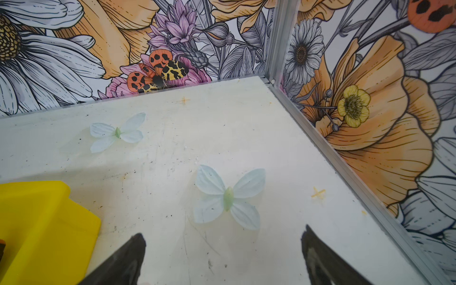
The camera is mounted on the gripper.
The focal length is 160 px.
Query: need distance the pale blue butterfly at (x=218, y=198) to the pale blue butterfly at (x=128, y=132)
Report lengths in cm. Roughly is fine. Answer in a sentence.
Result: The pale blue butterfly at (x=218, y=198) and the pale blue butterfly at (x=128, y=132) sit about 22 cm from each other.
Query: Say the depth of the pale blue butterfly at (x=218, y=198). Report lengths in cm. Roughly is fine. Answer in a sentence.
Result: From the lens, the pale blue butterfly at (x=218, y=198) is about 22 cm away.
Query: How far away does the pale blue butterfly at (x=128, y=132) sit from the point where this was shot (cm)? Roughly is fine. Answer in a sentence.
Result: Measured from the camera, the pale blue butterfly at (x=128, y=132) is 31 cm away.
